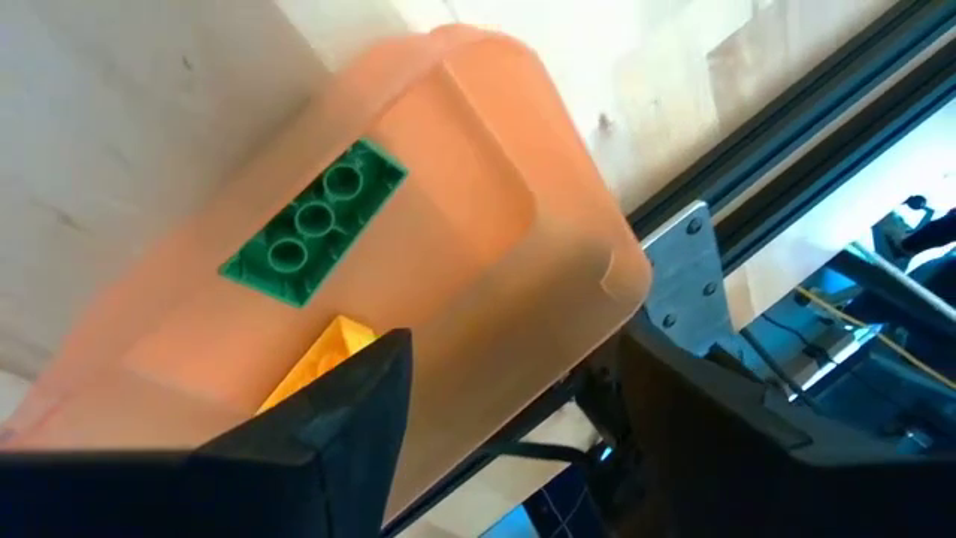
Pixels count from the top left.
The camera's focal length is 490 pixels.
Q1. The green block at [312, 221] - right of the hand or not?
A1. No

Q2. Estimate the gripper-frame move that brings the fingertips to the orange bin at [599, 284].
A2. Right: 4.6 centimeters, down: 3.1 centimeters, forward: 11.6 centimeters

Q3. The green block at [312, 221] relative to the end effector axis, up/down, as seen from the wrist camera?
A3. Up: 1.3 centimeters

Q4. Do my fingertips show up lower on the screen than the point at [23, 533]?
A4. No

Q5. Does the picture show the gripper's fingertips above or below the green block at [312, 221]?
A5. Below

